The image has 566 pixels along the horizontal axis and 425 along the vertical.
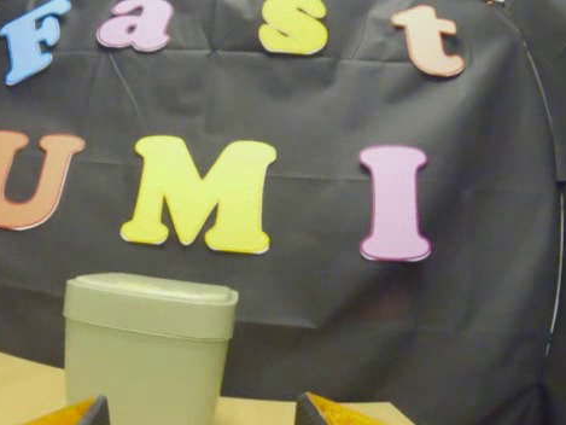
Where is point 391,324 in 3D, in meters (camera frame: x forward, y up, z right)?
(0.836, -0.284, 0.260)

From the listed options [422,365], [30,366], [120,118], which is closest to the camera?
[30,366]

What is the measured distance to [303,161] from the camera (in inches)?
36.21

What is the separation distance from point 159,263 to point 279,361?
0.375 meters

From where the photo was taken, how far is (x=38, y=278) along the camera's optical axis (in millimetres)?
771

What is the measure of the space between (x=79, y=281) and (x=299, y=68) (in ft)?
2.710

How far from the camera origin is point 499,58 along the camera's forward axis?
0.915 metres

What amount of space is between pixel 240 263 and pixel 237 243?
5.4cm

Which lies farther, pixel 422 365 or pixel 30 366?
pixel 422 365

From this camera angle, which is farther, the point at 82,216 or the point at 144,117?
the point at 144,117

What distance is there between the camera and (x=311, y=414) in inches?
5.15

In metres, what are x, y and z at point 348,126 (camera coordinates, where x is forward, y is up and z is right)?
(0.934, 0.242, 0.167)

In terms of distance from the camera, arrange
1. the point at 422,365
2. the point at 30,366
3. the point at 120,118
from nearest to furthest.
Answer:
the point at 30,366 < the point at 422,365 < the point at 120,118

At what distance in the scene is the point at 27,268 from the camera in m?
0.768

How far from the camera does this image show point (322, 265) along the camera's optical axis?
0.860 meters

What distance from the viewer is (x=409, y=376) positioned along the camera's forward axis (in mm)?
814

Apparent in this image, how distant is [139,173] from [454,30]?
1.004 metres

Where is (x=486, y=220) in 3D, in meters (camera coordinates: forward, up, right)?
(0.853, -0.013, 0.505)

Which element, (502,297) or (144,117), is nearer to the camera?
(502,297)

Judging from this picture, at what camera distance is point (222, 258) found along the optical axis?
0.862 meters

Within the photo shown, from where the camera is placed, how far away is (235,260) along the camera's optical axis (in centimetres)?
86.5

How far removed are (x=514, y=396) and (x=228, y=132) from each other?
1086 mm

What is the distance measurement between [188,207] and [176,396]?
0.574 m
